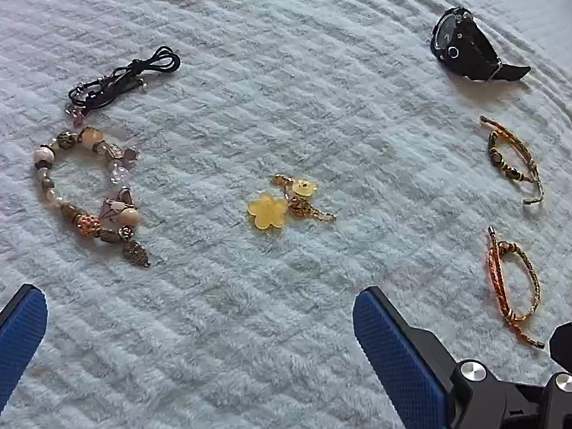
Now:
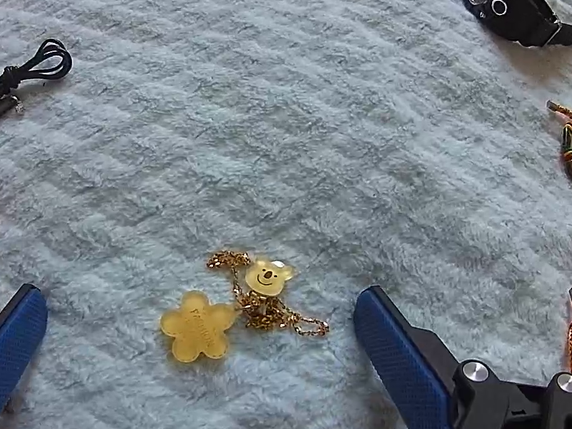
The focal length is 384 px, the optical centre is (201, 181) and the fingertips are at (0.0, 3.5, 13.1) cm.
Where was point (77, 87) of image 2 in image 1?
[183, 79]
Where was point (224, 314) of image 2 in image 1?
[282, 205]
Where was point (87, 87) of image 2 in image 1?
[190, 80]
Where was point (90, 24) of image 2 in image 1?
[184, 40]
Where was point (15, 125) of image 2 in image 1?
[142, 97]
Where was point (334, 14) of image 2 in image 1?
[340, 52]
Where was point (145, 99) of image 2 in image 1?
[230, 91]
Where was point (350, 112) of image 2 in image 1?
[347, 111]
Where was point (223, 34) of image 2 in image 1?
[273, 59]
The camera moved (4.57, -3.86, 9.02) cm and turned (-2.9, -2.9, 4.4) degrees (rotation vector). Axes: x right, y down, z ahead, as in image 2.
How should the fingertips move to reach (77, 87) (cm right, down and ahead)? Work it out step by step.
Same point in image 1: (183, 79)
Lens distortion: small
Without the rotation = (183, 79) rotated by (2.9, 2.9, -4.4) degrees = (194, 59)
Shift in x = 194 - 77 = 117 px
Pixels from centre = 194 - 201 = -7 px
Depth = (focal length · move right - pixels from centre · move ahead) / shift = (384 · 4.57 - (-7) · 9.02) / 117 = (1754.88 - (-63.14)) / 117 = 1818.02 / 117 = 15.5 cm
Right of the camera ≈ -5.3 cm
Down from the camera ≈ -4.0 cm
Offset = (right, down, depth) - fingertips = (-5.3, -4.0, 15.5) - (0.0, 3.5, 13.1) = (-5.3, -7.5, 2.4) cm
Would the fingertips close on that exact spot? no
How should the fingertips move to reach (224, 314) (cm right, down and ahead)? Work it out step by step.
Same point in image 1: (282, 205)
Lens distortion: small
Without the rotation = (282, 205) rotated by (2.9, 2.9, -4.4) degrees = (303, 179)
Shift in y = 179 - 314 = -135 px
Pixels from centre = 179 - 181 = -2 px
Depth = (focal length · move down - pixels from centre · move ahead) / shift = (384 · (-3.86) - (-2) · 9.02) / (-135) = (-1482.24 - (-18.04)) / (-135) = -1464.2 / (-135) = 10.8 cm
Right of the camera ≈ 0.7 cm
Down from the camera ≈ 3.9 cm
Offset = (right, down, depth) - fingertips = (0.7, 3.9, 10.8) - (0.0, 3.5, 13.1) = (0.7, 0.4, -2.3) cm
Would the fingertips close on that exact spot? yes
